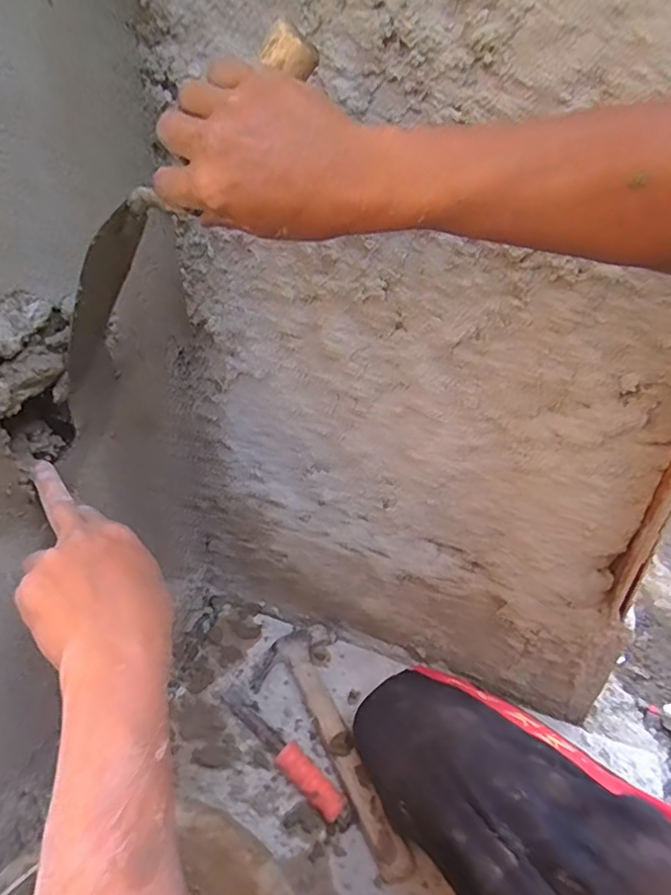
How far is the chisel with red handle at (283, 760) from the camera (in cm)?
67.3
